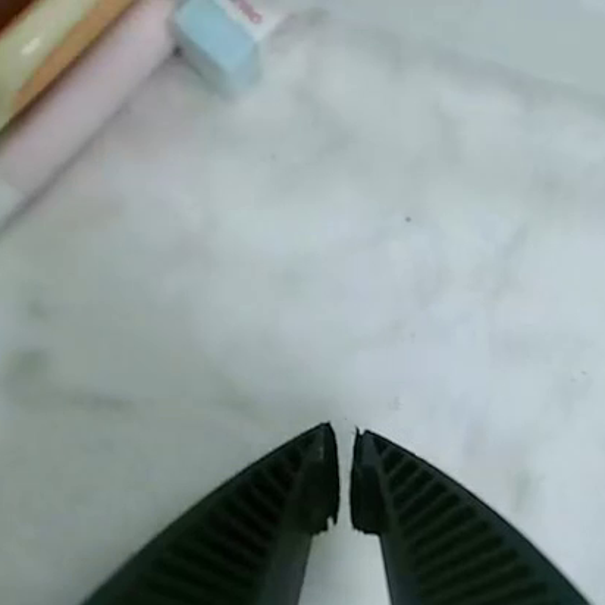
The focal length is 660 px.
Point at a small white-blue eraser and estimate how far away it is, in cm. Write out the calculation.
Position in the image: (219, 34)
Edges: (174, 23), (259, 55)
Size in pixels = √((259 - 174)² + (55 - 23)²) = 91 px
Real size ≈ 1.7 cm
Depth = focal length × real size / size in pixels = 660 × 1.7 / 91 = 12.3 cm
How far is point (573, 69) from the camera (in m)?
0.147
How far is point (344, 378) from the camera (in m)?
0.138
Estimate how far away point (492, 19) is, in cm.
14.8
